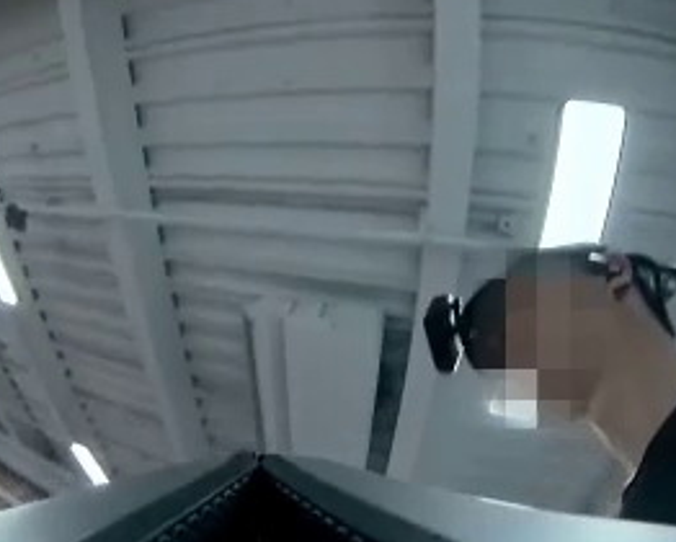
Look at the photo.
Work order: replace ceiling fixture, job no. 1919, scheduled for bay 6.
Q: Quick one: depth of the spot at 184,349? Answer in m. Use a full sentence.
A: The z-distance from the camera to the spot at 184,349 is 2.68 m.
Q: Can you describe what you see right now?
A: I'm looking up at a pale, beamed ceiling with bright lights, with a person whose face is pixelated at the right and a dark object with visible stitching at the bottom.
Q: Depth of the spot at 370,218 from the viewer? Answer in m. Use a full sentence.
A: From the viewpoint of this photo, the spot at 370,218 is 1.92 m away.
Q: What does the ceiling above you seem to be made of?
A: It looks like ridged metal panels held up by beams.
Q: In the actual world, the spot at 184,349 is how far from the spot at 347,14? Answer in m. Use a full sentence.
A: The actual distance between the spot at 184,349 and the spot at 347,14 is close to 2.37 m.
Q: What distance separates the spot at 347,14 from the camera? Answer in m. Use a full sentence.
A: Relative to the camera, the spot at 347,14 sits at a depth of 1.51 m.
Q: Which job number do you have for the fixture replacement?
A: Job no. 1919
